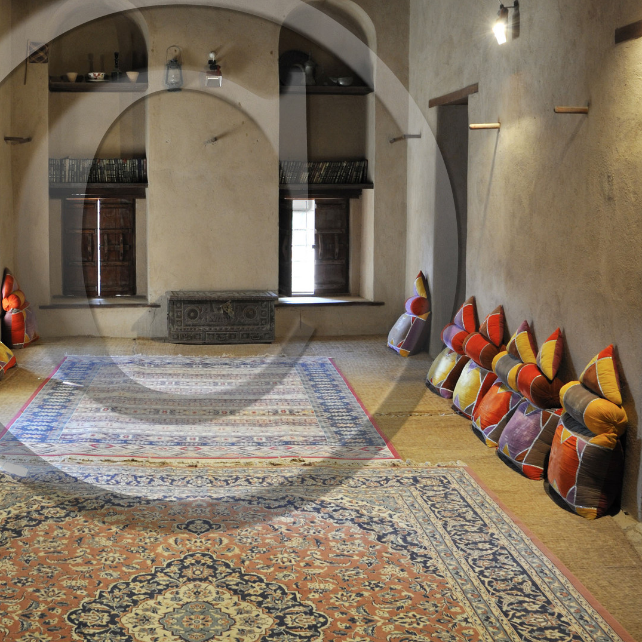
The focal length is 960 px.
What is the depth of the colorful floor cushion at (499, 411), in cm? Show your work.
Opposite edges: (510, 390), (483, 442)
Actual size ≈ 32.9 cm
Apparent size = √((510 - 483)² + (442 - 390)²) = 59 px
Depth = focal length × actual size / apparent size = 960 × 32.9 / 59 = 535.3 cm
